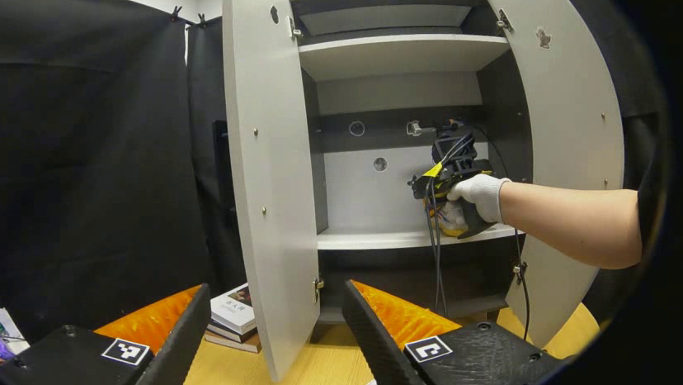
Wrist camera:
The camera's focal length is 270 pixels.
Operator: Assess if the point at [387, 242] is at a larger distance from the camera than the point at [426, 21]. Write 1 for yes and 0 for no.
Robot: 0
Operator: Estimate, in the real 3D scene, the distance from the point at [101, 276] to the shoe cabinet at [400, 50]. Roughly is fine.
Robot: The distance is about 118 cm.
Operator: What's the distance to the shoe cabinet at [400, 50] from the camera position? Roughly is fine.
Robot: Roughly 52 cm from the viewpoint.
Operator: Work out how far the point at [292, 58] is from the camera's viewpoint. Roughly is fine.
Robot: Around 43 cm.
Operator: Please tell me the depth of the point at [101, 276] as seen from the camera. Roughly is fine.
Robot: 57 cm.
Operator: Relative to the camera, is the point at [153, 274] nearer than the point at [318, 45]? Write 1 for yes and 0 for no.
Robot: 0
Operator: If I'm looking through this camera, how far away is the point at [62, 153]? Roughly is fine.
Robot: 46 cm or so.
